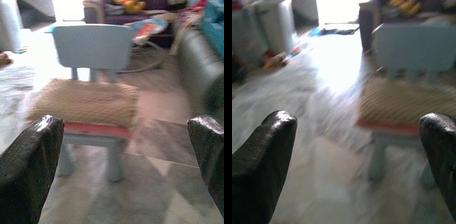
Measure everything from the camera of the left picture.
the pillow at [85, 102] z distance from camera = 798mm
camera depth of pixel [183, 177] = 977mm
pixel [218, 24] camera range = 1019mm
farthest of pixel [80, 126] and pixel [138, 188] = pixel [138, 188]
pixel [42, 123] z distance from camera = 84mm
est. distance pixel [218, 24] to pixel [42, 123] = 1215mm
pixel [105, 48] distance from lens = 865mm
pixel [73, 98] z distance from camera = 820mm
